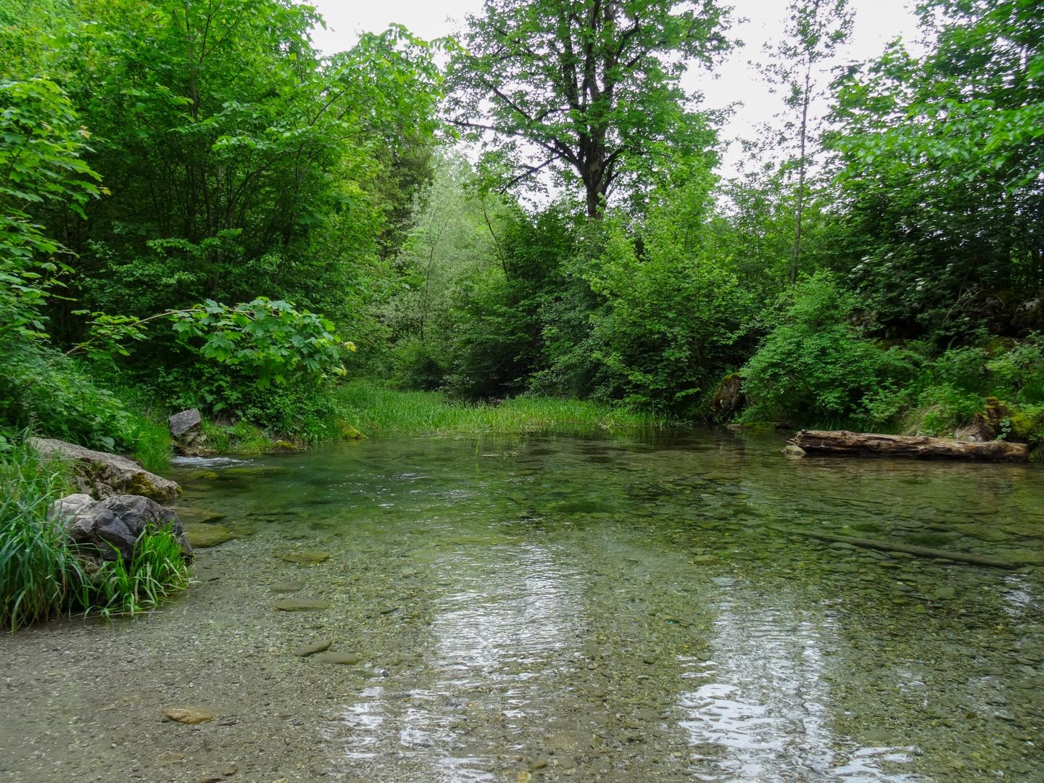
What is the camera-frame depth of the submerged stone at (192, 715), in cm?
243.9
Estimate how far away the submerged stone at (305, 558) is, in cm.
460.5
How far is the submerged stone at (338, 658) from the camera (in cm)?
299.8
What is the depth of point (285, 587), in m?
3.99
